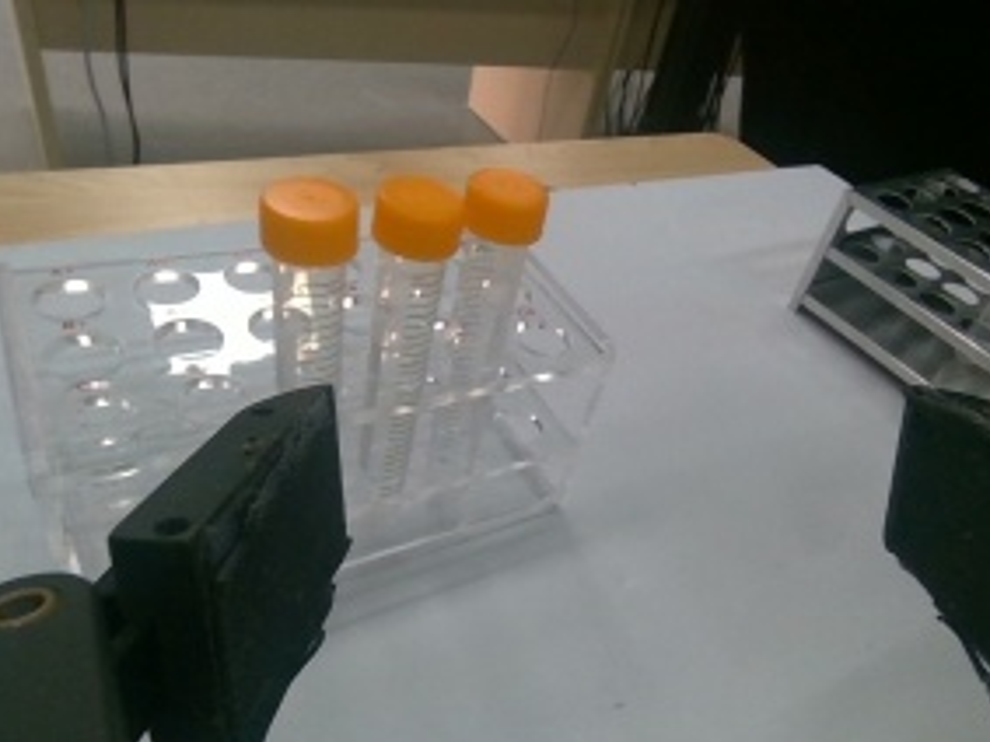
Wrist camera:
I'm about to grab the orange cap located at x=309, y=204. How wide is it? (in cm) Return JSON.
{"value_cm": 1.9}
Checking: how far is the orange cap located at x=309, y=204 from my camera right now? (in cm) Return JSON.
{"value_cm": 15.9}
